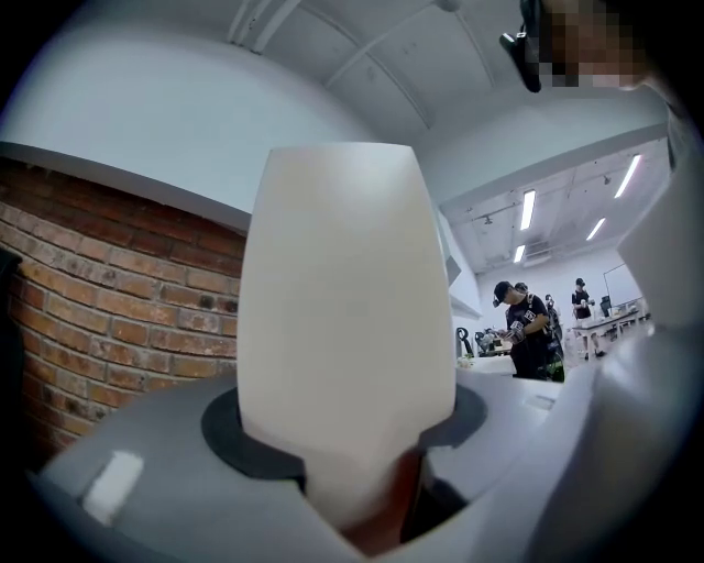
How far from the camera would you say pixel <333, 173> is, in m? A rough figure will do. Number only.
0.07
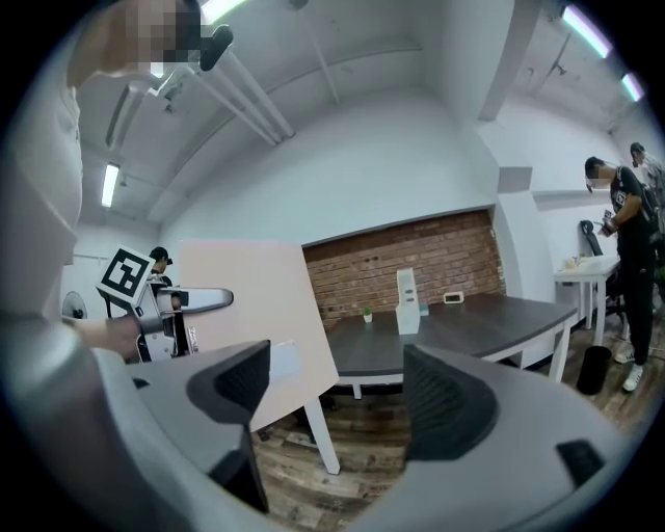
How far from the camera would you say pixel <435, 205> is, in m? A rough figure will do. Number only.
1.01
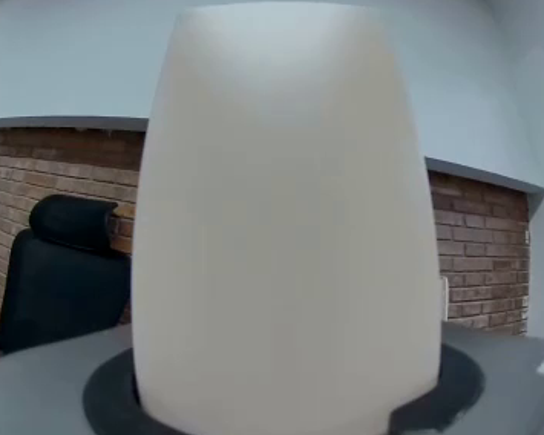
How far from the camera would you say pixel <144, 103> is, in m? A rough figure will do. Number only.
0.65
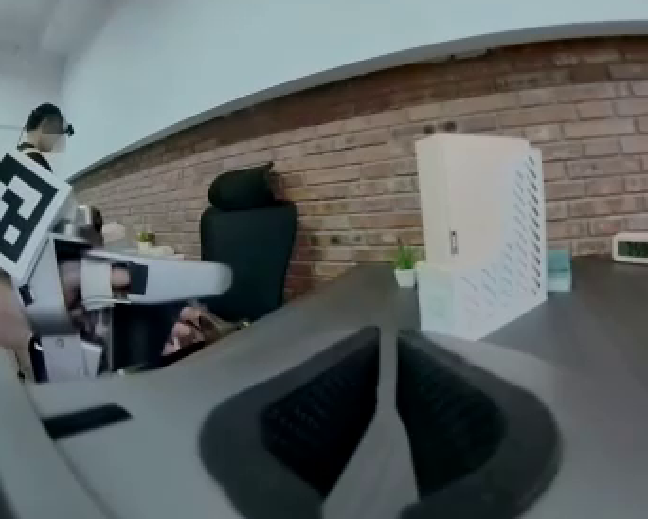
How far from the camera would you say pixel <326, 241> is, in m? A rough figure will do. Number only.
1.10
